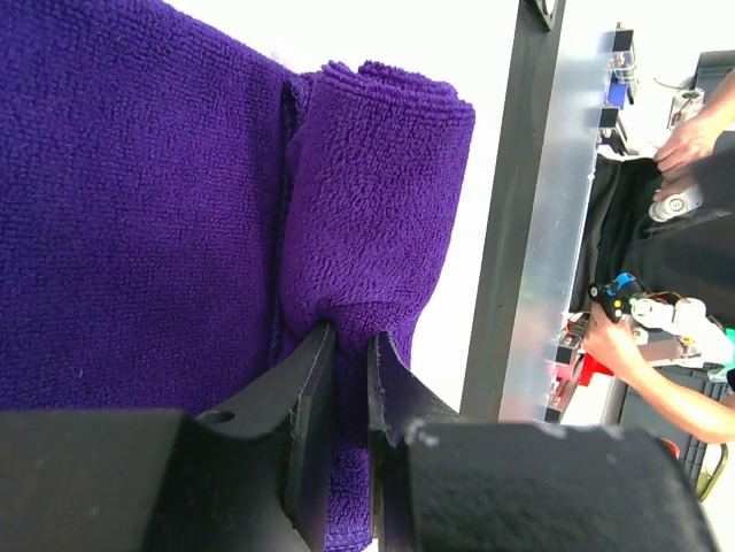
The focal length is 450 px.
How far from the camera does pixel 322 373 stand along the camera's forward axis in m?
0.10

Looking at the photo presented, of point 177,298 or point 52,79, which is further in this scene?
point 177,298

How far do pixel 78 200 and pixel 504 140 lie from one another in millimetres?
312

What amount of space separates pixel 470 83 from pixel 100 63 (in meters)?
0.22

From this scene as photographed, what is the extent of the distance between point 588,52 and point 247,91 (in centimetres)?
58.5

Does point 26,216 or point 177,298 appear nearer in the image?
point 26,216

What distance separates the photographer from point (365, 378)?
132 millimetres

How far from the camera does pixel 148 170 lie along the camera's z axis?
0.355 feet

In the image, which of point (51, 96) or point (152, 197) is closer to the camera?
point (51, 96)

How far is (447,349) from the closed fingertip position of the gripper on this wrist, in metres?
0.19

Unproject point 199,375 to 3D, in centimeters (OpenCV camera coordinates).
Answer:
(-4.9, 2.8, 13.2)

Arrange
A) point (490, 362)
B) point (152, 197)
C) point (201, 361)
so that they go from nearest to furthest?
point (152, 197) < point (201, 361) < point (490, 362)

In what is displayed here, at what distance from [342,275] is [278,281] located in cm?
3.2

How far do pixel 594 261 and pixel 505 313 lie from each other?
701mm

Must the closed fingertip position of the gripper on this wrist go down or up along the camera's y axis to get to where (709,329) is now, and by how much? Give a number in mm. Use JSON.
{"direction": "down", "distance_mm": 69}

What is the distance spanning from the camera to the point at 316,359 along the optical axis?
0.352 feet

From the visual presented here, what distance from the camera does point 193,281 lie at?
0.12 m

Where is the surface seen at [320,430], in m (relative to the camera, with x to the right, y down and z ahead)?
(-0.010, 0.032, 0.098)

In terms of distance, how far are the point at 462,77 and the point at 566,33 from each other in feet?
0.88

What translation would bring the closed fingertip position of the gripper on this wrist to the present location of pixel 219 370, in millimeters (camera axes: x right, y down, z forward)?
(-40, 10, -11)

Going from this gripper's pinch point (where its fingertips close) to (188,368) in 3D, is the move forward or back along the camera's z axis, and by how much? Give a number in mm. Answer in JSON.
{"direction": "back", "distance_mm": 21}

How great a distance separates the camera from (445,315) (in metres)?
0.30

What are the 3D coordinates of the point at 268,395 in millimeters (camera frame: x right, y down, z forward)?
(-18, 22, 86)

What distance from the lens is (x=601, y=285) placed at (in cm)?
105.4

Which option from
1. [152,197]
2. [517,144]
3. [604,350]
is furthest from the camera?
[604,350]

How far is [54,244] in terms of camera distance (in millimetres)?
94

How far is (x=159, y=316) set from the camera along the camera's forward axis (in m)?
0.12
